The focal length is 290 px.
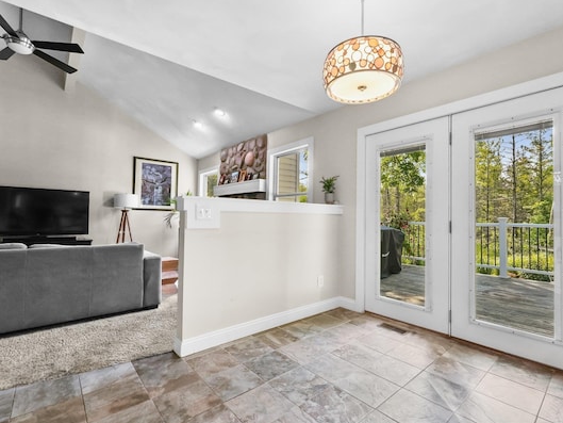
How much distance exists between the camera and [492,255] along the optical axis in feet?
7.27

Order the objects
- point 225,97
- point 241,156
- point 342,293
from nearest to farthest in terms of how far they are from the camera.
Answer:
1. point 342,293
2. point 225,97
3. point 241,156

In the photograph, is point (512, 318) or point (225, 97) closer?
point (512, 318)

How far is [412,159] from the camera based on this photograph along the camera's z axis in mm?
2711

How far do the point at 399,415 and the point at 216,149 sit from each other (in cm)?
532

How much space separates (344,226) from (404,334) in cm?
126

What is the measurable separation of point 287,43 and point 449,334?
2.81 m

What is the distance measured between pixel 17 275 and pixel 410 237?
3.48 meters

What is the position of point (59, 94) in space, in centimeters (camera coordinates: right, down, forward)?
(-393, -207, 520)

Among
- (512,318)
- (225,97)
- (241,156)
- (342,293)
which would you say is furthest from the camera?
(241,156)

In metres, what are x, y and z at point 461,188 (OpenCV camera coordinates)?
(1.53, -0.20, 2.37)

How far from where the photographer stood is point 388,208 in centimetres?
286

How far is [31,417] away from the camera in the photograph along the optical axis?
4.78ft

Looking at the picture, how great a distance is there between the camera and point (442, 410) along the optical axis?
58.5 inches

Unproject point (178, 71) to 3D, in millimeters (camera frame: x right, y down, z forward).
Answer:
(-1371, -1862, 3886)

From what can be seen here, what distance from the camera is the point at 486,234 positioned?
7.36 feet

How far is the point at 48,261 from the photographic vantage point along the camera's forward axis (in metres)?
2.57

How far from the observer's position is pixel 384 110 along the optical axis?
9.55 feet

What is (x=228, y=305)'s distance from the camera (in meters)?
2.37

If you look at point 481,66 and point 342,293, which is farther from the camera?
point 342,293

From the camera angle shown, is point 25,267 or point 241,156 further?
point 241,156

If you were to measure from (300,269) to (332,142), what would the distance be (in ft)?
5.13

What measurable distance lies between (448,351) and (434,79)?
231cm
